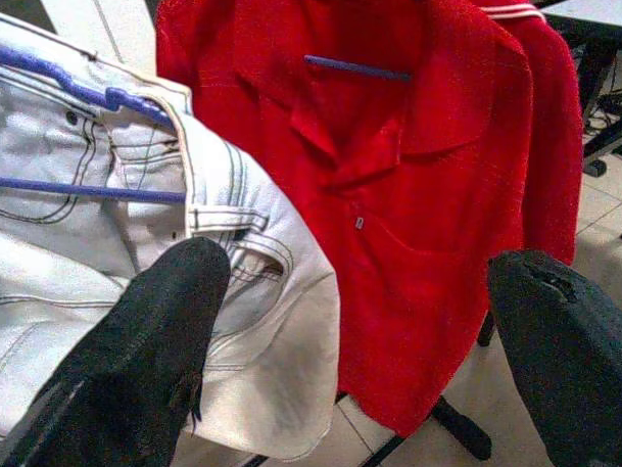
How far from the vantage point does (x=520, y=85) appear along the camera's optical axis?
0.899 ft

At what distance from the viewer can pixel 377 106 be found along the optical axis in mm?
351

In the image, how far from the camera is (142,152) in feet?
0.763

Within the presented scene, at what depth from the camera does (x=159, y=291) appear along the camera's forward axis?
0.074m

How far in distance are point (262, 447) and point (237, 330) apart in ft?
0.812

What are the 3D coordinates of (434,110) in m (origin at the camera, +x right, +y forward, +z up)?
(0.095, 0.317, 0.095)

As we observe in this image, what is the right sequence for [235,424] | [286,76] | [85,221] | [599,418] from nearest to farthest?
[599,418]
[85,221]
[286,76]
[235,424]

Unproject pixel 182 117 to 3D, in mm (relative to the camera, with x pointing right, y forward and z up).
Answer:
(-63, 204, 57)

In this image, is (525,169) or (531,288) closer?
(531,288)

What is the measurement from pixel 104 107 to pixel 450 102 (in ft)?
0.763

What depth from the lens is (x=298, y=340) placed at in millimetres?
383

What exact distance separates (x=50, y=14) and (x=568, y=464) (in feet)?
2.331

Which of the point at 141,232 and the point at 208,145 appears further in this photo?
the point at 141,232

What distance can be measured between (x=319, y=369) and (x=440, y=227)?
17.8cm

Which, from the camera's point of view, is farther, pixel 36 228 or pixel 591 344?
pixel 36 228

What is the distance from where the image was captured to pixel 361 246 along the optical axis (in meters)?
0.442

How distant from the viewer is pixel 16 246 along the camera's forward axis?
12.70 inches

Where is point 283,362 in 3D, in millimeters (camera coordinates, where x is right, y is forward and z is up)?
(-27, 409, -127)

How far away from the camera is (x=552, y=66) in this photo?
0.887ft

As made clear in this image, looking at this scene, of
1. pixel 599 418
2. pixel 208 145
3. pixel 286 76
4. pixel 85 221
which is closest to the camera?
pixel 599 418

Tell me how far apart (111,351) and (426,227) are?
35.4 cm

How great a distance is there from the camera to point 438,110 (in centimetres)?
31.4

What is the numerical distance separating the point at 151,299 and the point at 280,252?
0.574 ft
